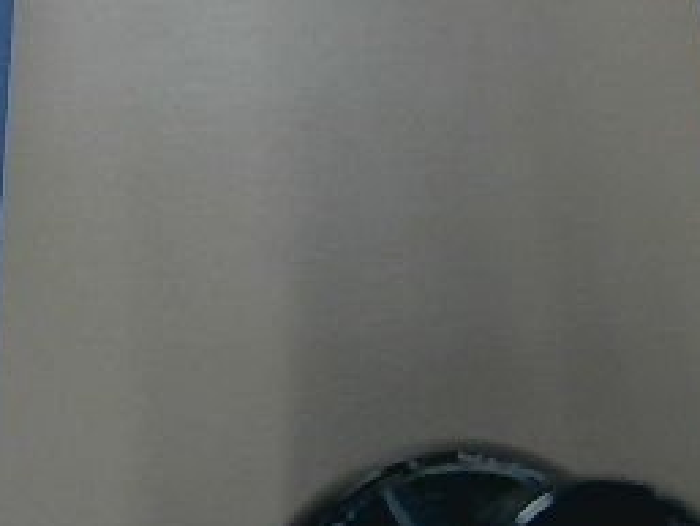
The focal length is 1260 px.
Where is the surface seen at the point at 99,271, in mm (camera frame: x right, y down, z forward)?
(-77, 2, 385)

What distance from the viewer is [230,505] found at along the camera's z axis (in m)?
0.364

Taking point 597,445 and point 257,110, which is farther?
point 257,110

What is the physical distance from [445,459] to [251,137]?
21.7 centimetres

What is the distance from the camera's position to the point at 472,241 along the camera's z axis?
1.289 feet

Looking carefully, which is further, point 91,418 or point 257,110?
point 257,110

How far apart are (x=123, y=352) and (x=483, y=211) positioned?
0.390 feet

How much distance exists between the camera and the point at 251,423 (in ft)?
1.220

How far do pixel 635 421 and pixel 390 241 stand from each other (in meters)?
0.090

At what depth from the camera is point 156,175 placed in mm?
395

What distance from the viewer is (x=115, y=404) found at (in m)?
0.372

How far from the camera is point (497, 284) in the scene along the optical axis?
1.274 feet

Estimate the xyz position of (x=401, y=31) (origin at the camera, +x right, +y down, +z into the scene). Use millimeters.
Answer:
(17, -77, 415)

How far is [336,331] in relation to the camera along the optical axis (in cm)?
38.2

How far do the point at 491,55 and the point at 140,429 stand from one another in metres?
0.165

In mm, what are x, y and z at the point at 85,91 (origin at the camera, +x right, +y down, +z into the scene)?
(-86, -56, 404)

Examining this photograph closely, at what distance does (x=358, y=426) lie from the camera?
1.223 feet

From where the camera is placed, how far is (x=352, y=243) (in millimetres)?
391

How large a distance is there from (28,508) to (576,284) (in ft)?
0.573

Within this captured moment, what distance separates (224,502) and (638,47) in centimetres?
19.8
